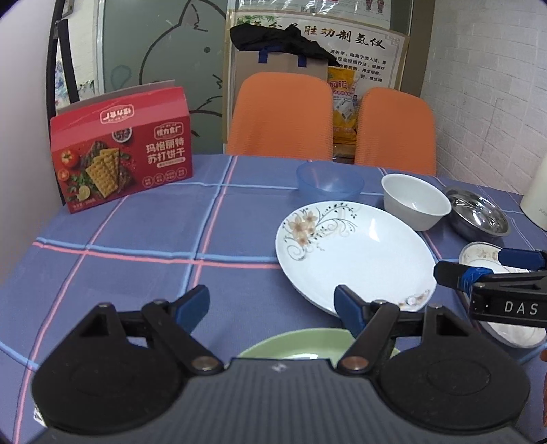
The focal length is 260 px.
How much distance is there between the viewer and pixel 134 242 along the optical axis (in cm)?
27.6

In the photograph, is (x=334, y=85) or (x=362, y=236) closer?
(x=362, y=236)

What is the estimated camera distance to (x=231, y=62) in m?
1.056

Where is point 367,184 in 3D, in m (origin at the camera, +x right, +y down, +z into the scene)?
(0.154, -0.077, 0.441)

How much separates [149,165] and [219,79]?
112.2 centimetres

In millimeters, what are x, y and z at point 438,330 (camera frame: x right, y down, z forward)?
(62, 41, 81)

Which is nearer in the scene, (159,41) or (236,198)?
(236,198)

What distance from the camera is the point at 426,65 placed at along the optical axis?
1.056 metres

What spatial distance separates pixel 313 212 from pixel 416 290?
15.6 cm

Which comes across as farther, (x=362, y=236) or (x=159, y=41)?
(x=159, y=41)

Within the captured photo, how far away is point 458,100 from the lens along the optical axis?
85.0cm

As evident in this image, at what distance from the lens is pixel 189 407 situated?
42 mm

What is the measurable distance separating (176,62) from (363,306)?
152.9 cm

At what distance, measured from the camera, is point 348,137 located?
123.0cm

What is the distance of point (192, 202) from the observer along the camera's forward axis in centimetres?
35.5

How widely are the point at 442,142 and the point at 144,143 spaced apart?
1.255 m

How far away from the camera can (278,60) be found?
37.76 inches
